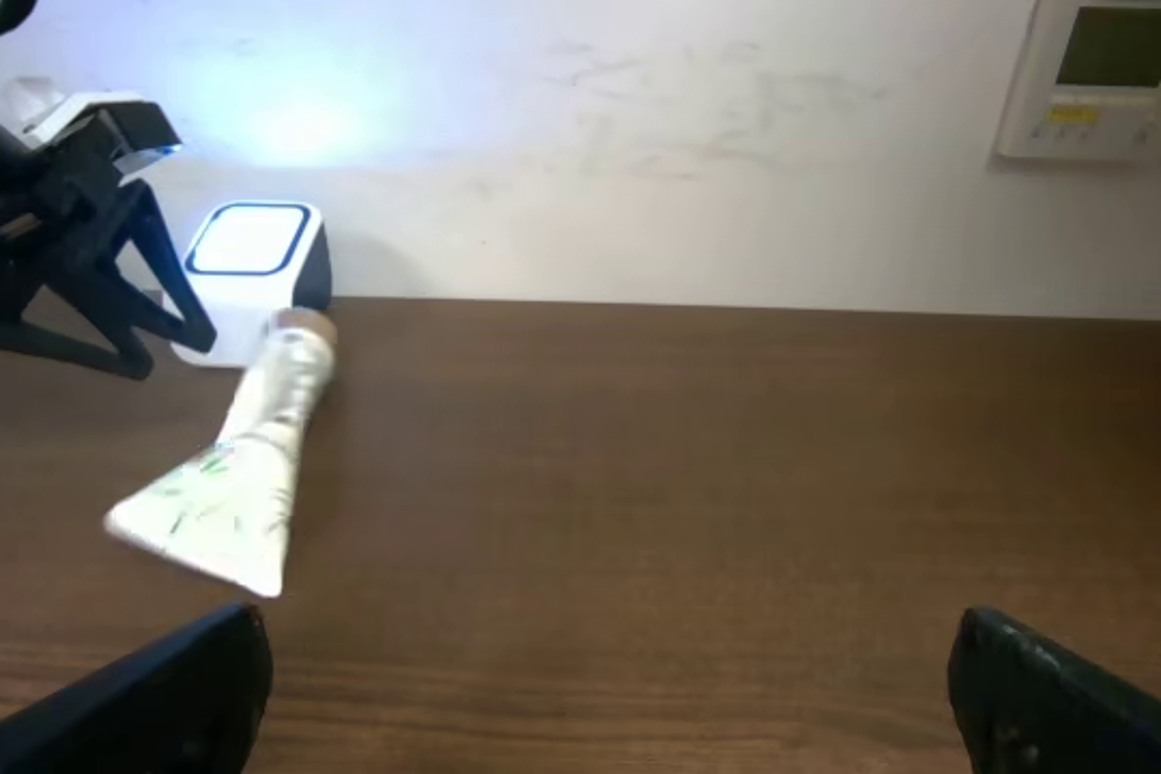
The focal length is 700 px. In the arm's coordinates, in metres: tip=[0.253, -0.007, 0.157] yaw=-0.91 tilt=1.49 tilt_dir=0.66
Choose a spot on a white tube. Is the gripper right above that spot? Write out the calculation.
White tube: pixel (209, 517)
Going straight down, the gripper lands: below the image
Gap right in the image ≈ -0.181 m
Gap up in the image ≈ 0.183 m
Image right, in the arm's axes = (cos(yaw), sin(yaw)) = (cos(-0.91), sin(-0.91)) = (0.614, -0.790)
Image up, in the arm's axes = (-sin(yaw), cos(yaw)) = (0.790, 0.614)
Move = gap right × image right + gap up × image up = -0.181 × (0.614, -0.790) + 0.183 × (0.790, 0.614) = (0.033, 0.255) m
Goal = tip + move = (0.253, -0.007) + (0.033, 0.255) = (0.286, 0.248) m
Distance to move = √(0.033² + 0.255²) = 0.257 m
Lined up (within 0.02 m)? 0.257 ≥ 0.02, so no
